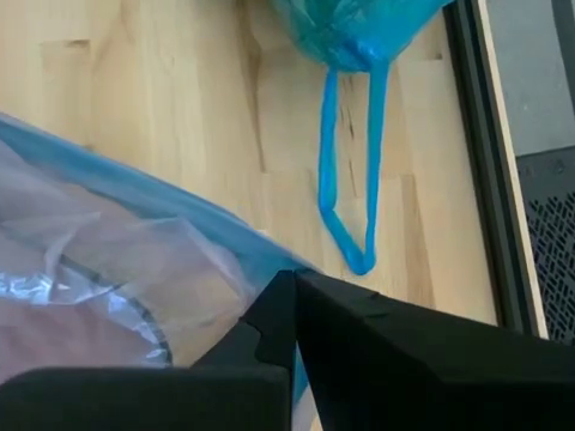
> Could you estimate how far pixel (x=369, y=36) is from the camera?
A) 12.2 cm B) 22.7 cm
B)
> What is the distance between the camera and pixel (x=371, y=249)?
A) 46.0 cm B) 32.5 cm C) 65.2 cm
B)
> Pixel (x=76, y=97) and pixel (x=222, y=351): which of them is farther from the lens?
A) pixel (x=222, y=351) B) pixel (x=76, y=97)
B)
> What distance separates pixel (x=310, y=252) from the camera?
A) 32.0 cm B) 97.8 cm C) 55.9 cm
A)
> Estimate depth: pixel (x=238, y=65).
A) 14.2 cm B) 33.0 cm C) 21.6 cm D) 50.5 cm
B)
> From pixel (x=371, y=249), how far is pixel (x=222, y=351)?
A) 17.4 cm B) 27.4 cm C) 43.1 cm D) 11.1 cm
B)
